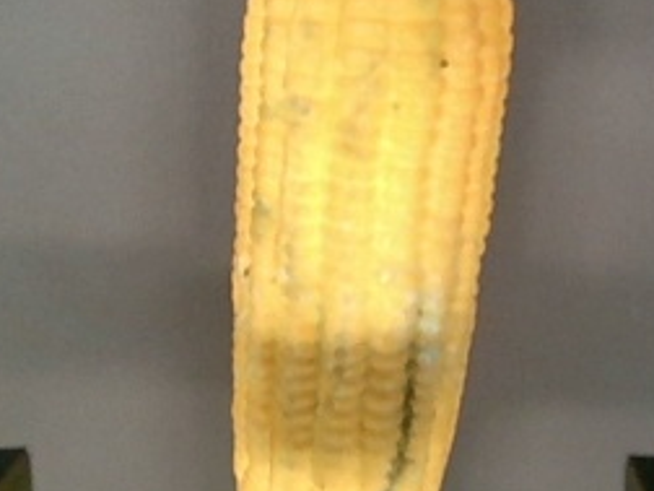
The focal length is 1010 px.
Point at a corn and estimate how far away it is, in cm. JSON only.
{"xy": [377, 42], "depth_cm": 16.8}
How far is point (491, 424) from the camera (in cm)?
24.0
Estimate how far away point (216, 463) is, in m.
0.245
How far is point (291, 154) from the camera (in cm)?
17.6
